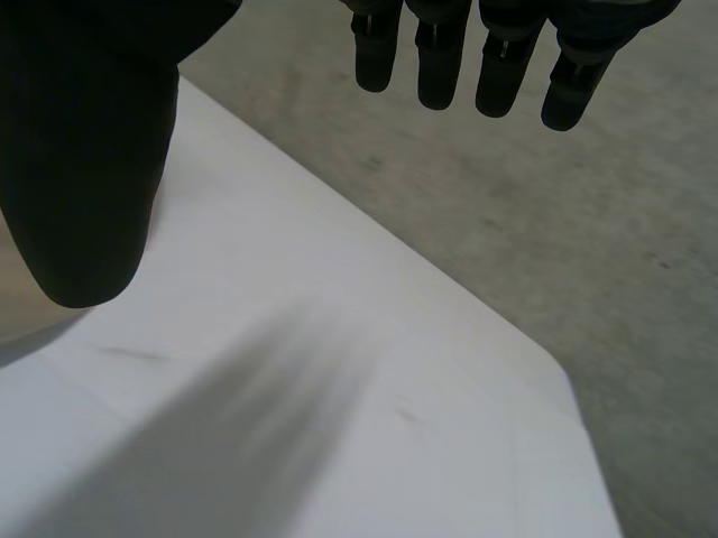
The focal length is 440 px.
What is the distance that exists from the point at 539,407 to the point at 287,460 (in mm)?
374

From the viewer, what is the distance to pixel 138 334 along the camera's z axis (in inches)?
10.75

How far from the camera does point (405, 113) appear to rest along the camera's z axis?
0.665 metres

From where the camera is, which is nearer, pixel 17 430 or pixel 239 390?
pixel 17 430

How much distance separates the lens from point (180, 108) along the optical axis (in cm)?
61.7

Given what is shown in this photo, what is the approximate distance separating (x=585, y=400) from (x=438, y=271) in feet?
1.074

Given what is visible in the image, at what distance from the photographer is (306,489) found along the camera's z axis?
256 millimetres

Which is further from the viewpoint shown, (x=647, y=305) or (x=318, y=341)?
(x=647, y=305)

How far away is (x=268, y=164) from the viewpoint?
2.104 ft

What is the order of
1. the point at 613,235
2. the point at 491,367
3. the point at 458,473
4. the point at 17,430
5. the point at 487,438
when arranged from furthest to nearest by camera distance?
the point at 613,235
the point at 491,367
the point at 487,438
the point at 458,473
the point at 17,430

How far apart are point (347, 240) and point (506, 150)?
27.2cm

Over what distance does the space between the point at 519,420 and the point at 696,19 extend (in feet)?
1.744

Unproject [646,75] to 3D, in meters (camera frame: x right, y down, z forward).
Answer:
(0.379, -0.247, 0.569)

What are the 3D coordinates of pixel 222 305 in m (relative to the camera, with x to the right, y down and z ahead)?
(-0.102, 0.031, 0.339)

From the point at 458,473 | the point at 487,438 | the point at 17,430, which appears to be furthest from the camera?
the point at 487,438

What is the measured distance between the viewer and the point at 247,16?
68.3 cm

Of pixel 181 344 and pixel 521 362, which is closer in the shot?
pixel 181 344

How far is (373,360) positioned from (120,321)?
0.692 ft

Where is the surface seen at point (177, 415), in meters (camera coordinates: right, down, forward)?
(-0.099, 0.084, 0.246)

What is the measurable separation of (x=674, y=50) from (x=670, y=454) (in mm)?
612

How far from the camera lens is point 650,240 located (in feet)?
2.055

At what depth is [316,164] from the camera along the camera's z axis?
72.8 centimetres

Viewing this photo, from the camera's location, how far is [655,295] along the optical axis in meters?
0.646
